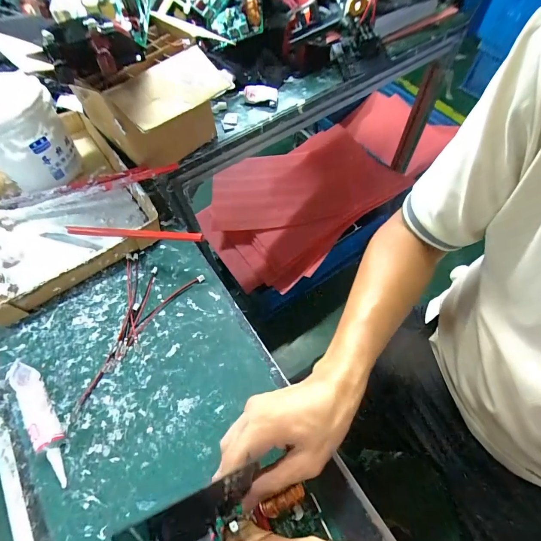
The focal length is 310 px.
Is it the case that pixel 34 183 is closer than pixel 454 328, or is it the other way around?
pixel 454 328

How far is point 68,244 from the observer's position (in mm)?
446

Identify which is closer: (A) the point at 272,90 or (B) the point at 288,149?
(A) the point at 272,90

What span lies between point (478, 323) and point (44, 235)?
22.65 inches

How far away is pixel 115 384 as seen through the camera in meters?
0.350

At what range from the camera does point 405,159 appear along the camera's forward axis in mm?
975

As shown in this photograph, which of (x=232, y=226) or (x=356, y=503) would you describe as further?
(x=232, y=226)

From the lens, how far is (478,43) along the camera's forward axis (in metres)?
1.284

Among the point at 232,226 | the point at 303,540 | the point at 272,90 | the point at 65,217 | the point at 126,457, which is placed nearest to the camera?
the point at 303,540

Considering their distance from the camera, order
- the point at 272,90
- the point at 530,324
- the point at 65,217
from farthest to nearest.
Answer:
the point at 272,90, the point at 65,217, the point at 530,324

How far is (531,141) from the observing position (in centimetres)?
22.5

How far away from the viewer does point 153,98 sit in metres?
0.377

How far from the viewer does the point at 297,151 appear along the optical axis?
1118 mm

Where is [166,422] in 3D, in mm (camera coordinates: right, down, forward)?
(-109, 159, 330)

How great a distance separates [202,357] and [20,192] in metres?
0.423

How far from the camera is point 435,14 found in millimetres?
625

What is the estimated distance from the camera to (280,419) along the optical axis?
23.8 centimetres

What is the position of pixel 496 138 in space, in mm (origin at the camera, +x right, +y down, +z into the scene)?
(176, -103, 245)

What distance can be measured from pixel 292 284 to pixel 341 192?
1.215 ft

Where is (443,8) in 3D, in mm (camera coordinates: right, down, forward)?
(345, -524, 629)

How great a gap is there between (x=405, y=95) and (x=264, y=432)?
150.8cm

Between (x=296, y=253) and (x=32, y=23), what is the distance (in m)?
0.750

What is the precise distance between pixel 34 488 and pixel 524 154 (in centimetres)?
52.2
